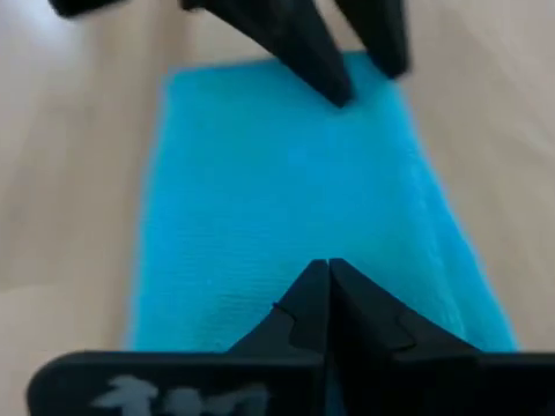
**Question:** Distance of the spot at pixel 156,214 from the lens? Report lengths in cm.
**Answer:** about 14.9 cm

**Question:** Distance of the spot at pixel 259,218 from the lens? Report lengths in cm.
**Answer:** about 13.7 cm

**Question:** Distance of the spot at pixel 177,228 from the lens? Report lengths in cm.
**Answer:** about 14.4 cm

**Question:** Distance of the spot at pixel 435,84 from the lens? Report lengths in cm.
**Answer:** about 18.8 cm

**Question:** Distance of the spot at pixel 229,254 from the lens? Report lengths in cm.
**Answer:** about 13.3 cm

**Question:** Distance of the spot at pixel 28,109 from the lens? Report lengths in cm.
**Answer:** about 20.0 cm

